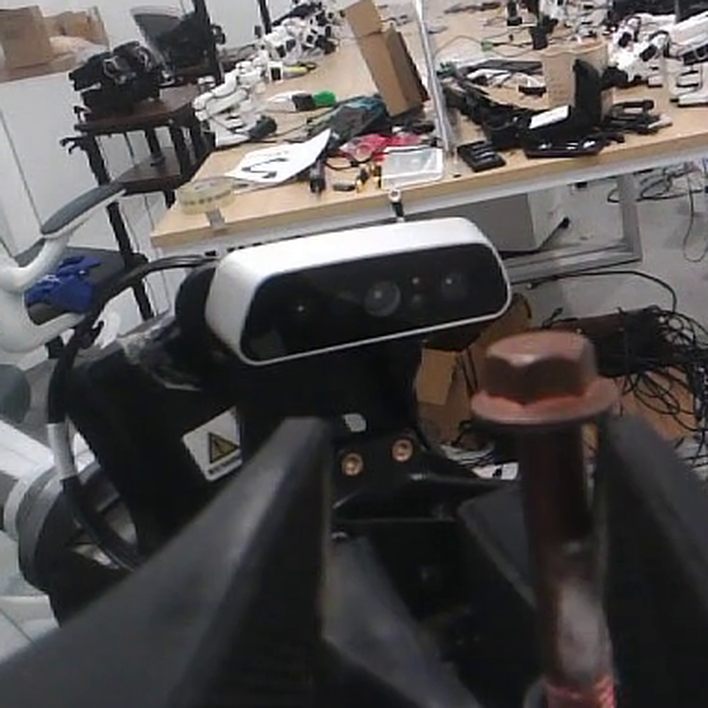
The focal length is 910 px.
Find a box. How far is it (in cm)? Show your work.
Position in the image: (23, 30)
Endpoints: (17, 9), (30, 65)
Size in the image = √((30 - 17)² + (65 - 9)²) = 57 px
True size ≈ 22.6 cm
Depth = focal length × true size / size in the image = 910 × 22.6 / 57 = 360.8 cm
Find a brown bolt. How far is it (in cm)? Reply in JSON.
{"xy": [543, 393], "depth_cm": 11.9}
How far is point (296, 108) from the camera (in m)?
2.55
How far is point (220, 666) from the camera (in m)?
0.07
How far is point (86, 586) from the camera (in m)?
0.29
